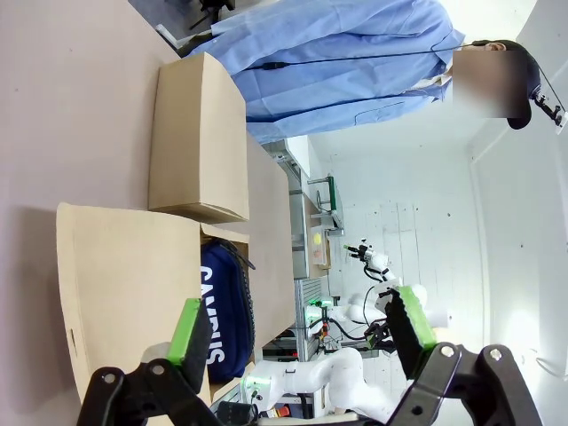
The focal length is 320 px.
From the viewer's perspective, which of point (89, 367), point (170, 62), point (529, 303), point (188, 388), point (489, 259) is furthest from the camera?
point (489, 259)

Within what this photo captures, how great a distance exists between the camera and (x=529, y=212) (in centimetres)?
231.4

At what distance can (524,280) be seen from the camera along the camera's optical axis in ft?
7.728

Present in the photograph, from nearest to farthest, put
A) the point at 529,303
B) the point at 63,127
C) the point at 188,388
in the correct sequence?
1. the point at 188,388
2. the point at 63,127
3. the point at 529,303

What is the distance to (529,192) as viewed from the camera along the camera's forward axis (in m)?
2.315

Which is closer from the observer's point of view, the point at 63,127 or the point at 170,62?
the point at 63,127

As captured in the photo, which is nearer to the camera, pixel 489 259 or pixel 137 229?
pixel 137 229

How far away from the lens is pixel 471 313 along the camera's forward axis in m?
3.023

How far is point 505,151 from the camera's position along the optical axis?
268.8cm

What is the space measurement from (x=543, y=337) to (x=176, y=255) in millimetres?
2975

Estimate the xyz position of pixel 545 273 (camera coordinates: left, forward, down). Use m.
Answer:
(-2.198, 2.041, 0.471)

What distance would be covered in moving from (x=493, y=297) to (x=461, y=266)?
518 millimetres

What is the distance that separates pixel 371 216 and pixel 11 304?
3543mm

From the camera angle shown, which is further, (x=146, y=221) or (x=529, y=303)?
(x=529, y=303)

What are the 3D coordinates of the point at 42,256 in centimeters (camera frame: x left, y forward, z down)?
(23.5, 24.9, 3.7)

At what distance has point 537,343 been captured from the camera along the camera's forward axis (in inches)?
79.22

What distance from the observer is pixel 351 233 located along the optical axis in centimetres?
355.8

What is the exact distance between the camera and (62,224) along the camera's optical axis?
0.226 metres

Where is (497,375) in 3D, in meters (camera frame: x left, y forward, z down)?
(-0.062, 0.071, 0.046)

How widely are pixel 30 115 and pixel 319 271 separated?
2092 millimetres

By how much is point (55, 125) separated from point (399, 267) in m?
3.493

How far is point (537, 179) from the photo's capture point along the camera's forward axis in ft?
7.145

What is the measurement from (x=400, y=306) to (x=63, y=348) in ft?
1.052
